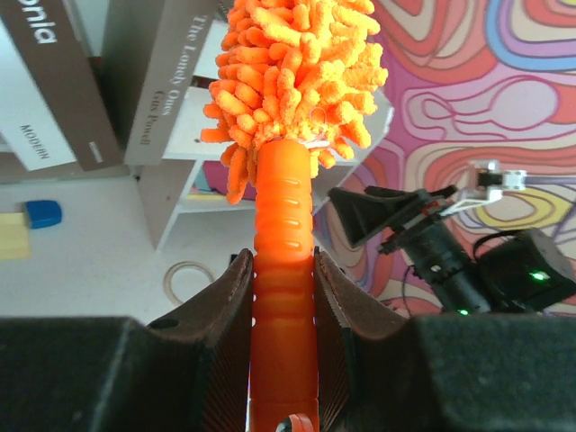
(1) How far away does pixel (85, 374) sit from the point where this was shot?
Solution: Approx. 0.031 m.
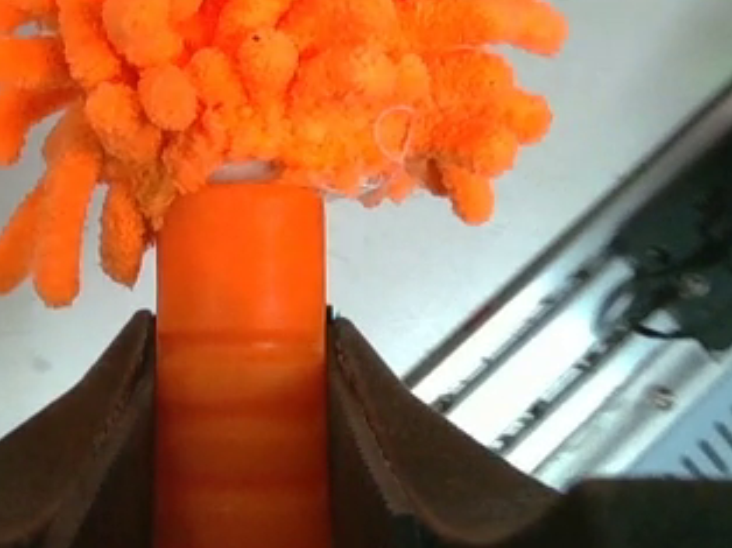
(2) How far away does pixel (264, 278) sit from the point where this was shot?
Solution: Approx. 0.119 m.
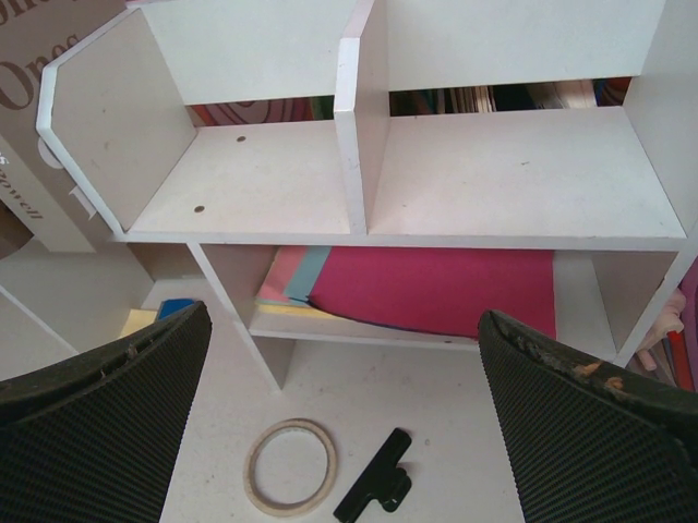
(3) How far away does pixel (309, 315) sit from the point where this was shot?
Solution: Approx. 0.395 m.
